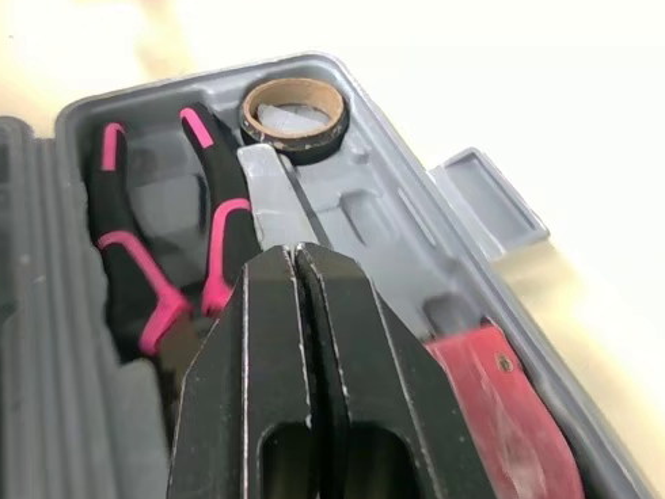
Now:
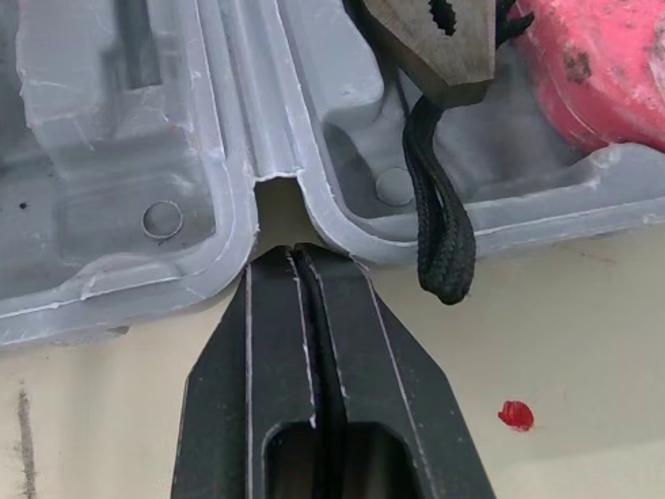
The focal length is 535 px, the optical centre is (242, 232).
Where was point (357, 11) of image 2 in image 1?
hidden
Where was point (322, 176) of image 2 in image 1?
out of view
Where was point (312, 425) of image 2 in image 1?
on the gripper
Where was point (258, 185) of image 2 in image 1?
out of view
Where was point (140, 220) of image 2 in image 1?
out of view
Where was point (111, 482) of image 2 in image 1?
out of view
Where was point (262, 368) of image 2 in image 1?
on the gripper
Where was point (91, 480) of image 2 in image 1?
out of view
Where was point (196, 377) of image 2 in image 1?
on the gripper
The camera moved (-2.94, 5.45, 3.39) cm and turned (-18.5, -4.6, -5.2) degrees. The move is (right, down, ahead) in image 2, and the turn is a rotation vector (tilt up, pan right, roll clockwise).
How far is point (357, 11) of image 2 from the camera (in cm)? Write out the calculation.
Same point in image 1: hidden, so can't triangulate
Depth by eye ≈ 11.1 cm
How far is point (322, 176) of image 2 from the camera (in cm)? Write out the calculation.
Same point in image 1: out of view, so can't triangulate
Depth by eye ≈ 9.2 cm
